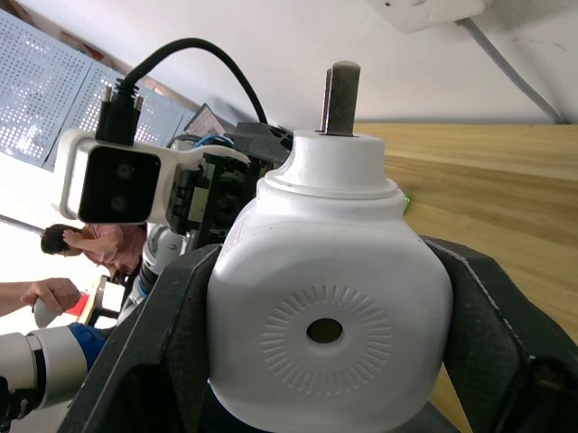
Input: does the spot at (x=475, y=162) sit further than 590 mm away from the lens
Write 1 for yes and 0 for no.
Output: 0
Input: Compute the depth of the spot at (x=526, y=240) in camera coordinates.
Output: 30.7 cm.
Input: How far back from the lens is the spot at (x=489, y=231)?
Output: 33.9 cm.
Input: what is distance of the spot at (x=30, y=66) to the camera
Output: 110.2 cm.
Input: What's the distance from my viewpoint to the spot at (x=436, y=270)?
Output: 7.7 cm.
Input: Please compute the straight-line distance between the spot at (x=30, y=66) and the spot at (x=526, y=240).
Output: 139.8 cm.
